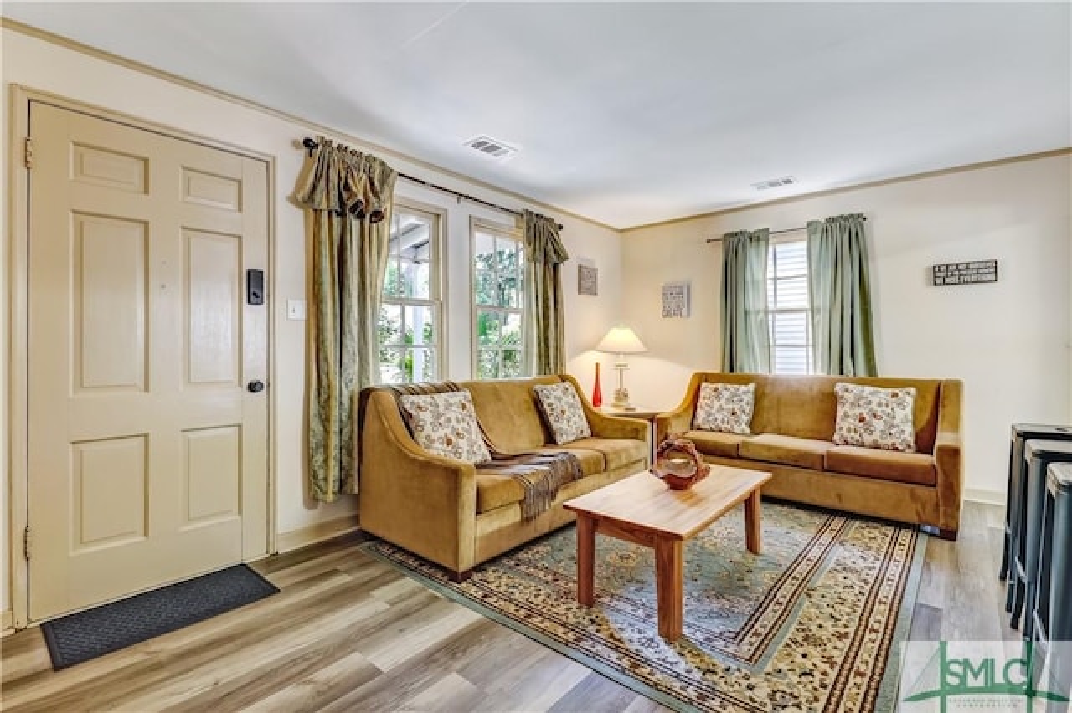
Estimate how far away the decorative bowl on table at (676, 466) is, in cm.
255.9
